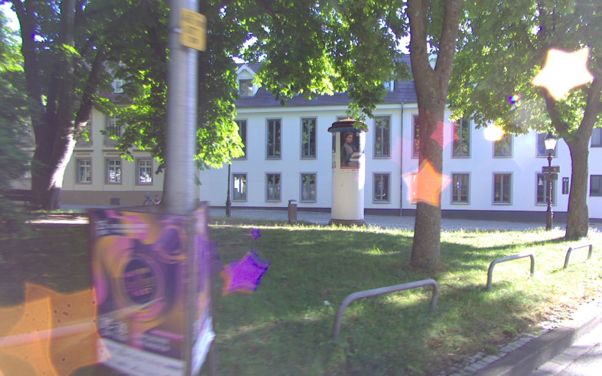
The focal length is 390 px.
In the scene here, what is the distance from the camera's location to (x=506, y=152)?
80.1 feet

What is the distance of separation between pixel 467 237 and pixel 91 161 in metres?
28.3

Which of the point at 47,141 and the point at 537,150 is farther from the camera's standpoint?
the point at 537,150

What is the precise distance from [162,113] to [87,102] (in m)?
5.17

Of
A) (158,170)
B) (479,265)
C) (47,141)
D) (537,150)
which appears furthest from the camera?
(537,150)

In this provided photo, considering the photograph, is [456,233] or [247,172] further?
[247,172]

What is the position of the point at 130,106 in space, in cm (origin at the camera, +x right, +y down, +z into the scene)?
(-669, -306, 1557)

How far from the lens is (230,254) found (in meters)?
6.37

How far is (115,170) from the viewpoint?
1184 inches

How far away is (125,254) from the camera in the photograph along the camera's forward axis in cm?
587

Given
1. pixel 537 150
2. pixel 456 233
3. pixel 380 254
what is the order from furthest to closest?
1. pixel 537 150
2. pixel 456 233
3. pixel 380 254

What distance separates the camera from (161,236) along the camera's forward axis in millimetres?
7487

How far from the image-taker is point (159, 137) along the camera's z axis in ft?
45.9

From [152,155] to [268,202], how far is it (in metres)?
12.2

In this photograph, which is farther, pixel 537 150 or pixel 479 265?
pixel 537 150

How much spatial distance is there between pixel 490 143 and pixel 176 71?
25653mm

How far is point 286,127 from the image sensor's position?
2719 centimetres

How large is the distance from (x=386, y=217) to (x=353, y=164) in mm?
7764

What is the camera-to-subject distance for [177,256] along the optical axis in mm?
6071

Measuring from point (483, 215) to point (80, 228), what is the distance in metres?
23.1

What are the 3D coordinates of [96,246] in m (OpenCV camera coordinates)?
(-3.21, 0.88, 6.14)

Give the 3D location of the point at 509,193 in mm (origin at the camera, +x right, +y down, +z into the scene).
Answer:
(13584, 343, 25344)

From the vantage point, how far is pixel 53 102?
16103 mm
